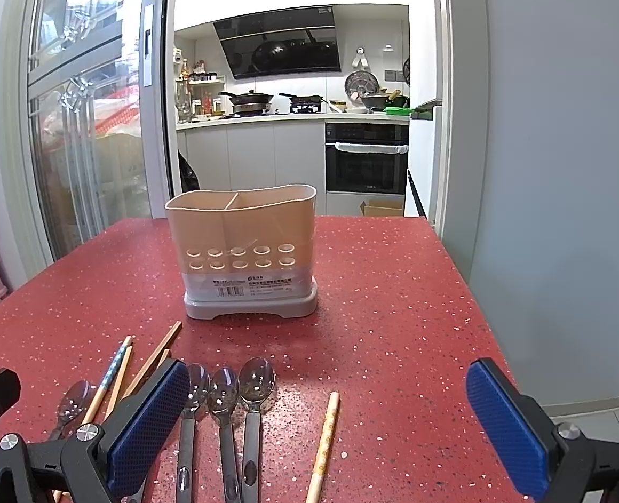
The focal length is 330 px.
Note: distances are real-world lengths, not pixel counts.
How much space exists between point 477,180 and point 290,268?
1.290 feet

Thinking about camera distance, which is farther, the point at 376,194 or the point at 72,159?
the point at 376,194

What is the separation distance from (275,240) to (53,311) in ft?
1.169

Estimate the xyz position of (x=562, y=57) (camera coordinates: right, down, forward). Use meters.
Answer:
(0.447, -0.363, 0.380)

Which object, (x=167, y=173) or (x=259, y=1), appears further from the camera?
(x=259, y=1)

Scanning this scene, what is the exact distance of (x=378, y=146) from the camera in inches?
74.27

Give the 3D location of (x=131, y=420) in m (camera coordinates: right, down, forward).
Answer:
(-0.049, 0.044, 0.071)

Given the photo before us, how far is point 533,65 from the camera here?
407 millimetres

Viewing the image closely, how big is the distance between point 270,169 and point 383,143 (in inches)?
30.18

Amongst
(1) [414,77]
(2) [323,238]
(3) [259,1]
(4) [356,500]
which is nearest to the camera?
(4) [356,500]

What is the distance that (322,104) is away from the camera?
2177 millimetres

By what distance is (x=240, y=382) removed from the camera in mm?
251

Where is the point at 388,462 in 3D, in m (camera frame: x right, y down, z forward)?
(0.052, 0.143, 0.185)

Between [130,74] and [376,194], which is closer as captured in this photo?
[130,74]

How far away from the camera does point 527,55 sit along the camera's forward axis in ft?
1.322

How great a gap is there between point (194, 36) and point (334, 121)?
148.5 cm

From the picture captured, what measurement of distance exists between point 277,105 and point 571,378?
7.705ft

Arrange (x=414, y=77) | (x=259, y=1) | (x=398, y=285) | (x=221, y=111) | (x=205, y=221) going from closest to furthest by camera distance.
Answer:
1. (x=205, y=221)
2. (x=398, y=285)
3. (x=414, y=77)
4. (x=259, y=1)
5. (x=221, y=111)

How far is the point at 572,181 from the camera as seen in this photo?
18.26 inches

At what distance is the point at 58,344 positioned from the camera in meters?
0.300

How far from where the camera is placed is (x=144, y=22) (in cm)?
58.0

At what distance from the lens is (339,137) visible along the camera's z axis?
6.438ft

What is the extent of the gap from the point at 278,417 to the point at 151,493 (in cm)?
11.6
